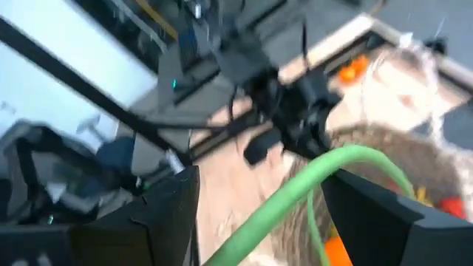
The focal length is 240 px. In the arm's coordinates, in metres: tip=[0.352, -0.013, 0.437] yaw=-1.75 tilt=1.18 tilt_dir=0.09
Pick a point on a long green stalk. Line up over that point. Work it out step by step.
Long green stalk: pixel (310, 181)
Spot straight below the gripper: below the image
Gap right in the image: about 0.022 m
Gap up in the image: about -0.015 m, after correcting for the viewing angle (in raw pixels, the point is above the landing spot)
Image right, in the arm's axes = (cos(yaw), sin(yaw)) = (cos(-1.75), sin(-1.75)) = (-0.178, -0.984)
Image up, in the arm's axes = (-sin(yaw), cos(yaw)) = (0.984, -0.178)
Move = gap right * image right + gap up * image up = 0.022 * (-0.178, -0.984) + (-0.015) * (0.984, -0.178) = (-0.019, -0.019) m
Target = tip + move = (0.352, -0.013) + (-0.019, -0.019) = (0.333, -0.032) m
Distance to move = sqrt((-0.019)^2 + (-0.019)^2) = 0.027 m
Lined up before moving (within 0.02 m)? 0.027 >= 0.02, so no
